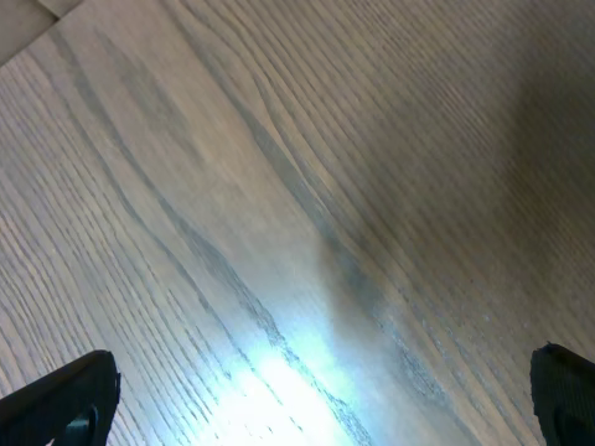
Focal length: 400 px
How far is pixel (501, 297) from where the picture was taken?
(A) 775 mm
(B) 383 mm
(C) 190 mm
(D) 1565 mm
(C) 190 mm

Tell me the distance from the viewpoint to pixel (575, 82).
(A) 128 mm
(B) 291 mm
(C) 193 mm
(C) 193 mm

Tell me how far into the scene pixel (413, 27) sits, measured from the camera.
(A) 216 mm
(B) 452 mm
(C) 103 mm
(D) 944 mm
(A) 216 mm

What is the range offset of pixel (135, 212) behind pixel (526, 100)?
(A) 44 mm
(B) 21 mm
(A) 44 mm

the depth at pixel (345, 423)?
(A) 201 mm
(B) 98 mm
(A) 201 mm

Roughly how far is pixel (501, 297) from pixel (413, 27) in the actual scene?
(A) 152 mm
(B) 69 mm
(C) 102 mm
(A) 152 mm

